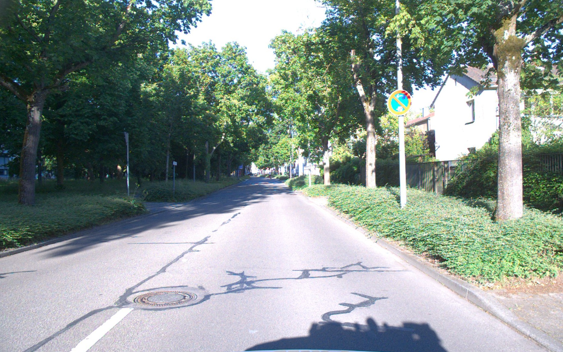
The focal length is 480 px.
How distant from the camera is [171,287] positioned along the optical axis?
21.4 feet

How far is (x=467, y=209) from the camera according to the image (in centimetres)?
913

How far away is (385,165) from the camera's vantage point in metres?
32.3

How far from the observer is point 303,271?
25.0 ft

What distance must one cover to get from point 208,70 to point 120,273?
48037mm

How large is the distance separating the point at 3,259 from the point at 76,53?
274 inches

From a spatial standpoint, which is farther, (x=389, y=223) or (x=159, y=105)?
(x=159, y=105)

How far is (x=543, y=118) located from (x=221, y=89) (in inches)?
1214

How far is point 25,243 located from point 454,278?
9702 millimetres

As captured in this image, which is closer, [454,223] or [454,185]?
[454,223]

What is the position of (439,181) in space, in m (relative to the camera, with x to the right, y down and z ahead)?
(7.47, 0.22, 22.55)

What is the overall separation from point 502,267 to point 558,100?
907 inches

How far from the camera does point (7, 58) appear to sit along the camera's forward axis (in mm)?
12952

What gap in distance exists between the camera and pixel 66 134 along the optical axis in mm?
33420

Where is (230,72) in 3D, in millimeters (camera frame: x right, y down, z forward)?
(-5165, -10069, 48780)

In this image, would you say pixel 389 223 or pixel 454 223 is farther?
pixel 389 223

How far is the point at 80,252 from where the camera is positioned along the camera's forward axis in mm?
10270

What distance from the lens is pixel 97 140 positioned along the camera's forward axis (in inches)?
1243

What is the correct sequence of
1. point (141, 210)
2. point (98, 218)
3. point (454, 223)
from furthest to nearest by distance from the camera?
point (141, 210)
point (98, 218)
point (454, 223)

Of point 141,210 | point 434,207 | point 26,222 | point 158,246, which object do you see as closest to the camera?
point 434,207

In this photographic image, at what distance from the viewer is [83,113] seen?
95.9ft

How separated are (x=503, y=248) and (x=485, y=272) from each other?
0.40 meters

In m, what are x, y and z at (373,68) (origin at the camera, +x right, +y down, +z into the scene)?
(3.29, -3.67, 17.04)
